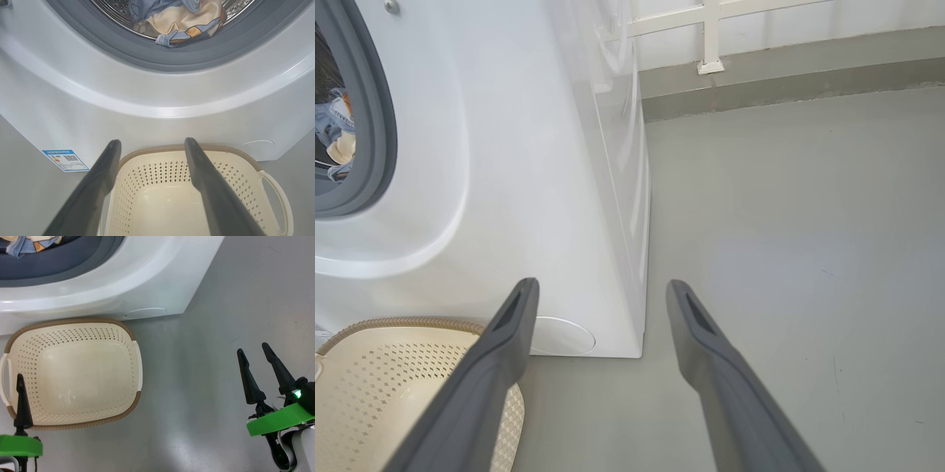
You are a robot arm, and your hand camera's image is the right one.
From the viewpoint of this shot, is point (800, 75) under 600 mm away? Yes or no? no
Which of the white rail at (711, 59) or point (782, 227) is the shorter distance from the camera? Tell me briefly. It looks like point (782, 227) is nearer.
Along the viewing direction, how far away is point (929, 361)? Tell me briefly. About 391 mm from the camera.
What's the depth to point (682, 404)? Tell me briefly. It's 398 mm away.
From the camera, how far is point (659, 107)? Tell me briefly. It's 880 mm away.
